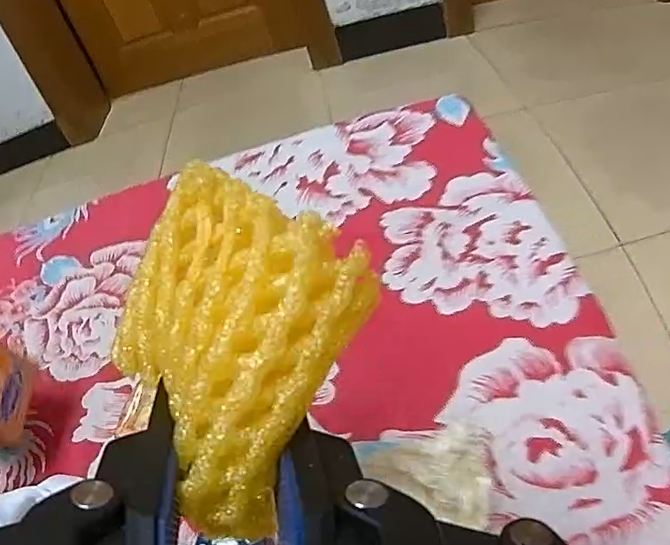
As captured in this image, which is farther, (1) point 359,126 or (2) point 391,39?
(2) point 391,39

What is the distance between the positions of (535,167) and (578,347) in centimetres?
100.3

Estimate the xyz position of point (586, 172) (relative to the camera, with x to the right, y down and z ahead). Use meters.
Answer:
(0.556, -0.207, 1.085)

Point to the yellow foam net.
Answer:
(249,339)

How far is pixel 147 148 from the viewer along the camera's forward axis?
158.1cm

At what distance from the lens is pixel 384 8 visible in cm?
153.9

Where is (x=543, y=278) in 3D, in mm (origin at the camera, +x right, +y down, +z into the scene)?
(101, 4, 250)

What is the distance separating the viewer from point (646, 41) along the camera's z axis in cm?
138.3

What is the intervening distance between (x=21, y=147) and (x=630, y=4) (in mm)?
2270

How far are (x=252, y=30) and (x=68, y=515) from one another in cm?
188.7

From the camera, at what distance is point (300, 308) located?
0.308 feet

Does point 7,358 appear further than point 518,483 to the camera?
Yes

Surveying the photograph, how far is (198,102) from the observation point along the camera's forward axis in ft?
5.565

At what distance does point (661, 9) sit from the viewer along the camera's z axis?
1499 millimetres

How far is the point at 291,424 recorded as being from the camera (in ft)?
0.306

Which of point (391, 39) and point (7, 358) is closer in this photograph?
point (7, 358)

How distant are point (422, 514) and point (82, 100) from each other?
6.475 feet

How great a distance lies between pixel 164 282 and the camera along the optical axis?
108 millimetres
